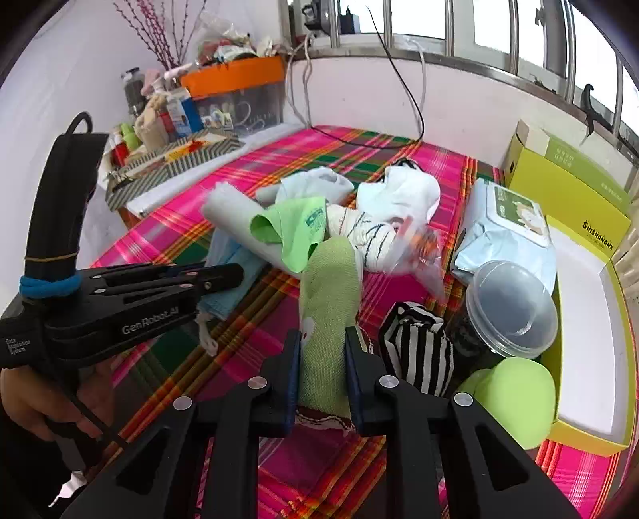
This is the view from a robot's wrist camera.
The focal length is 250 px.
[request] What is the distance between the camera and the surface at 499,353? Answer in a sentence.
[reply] From the lens, the surface at 499,353 is about 101 millimeters away.
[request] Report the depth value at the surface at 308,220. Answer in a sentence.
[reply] The camera is separated from the surface at 308,220 by 190 millimeters.
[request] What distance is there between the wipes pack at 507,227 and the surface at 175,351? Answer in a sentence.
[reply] The distance of the wipes pack at 507,227 from the surface at 175,351 is about 283 millimeters.
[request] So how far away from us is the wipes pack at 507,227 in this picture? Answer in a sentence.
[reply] In this image, the depth of the wipes pack at 507,227 is roughly 149 millimeters.
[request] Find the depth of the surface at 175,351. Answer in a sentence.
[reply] The camera sees the surface at 175,351 at a depth of 167 millimeters.
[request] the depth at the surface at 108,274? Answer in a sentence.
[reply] The distance between the lens and the surface at 108,274 is 121 millimeters.
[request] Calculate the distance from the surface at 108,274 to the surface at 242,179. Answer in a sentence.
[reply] The straight-line distance between the surface at 108,274 and the surface at 242,179 is 282 millimeters.
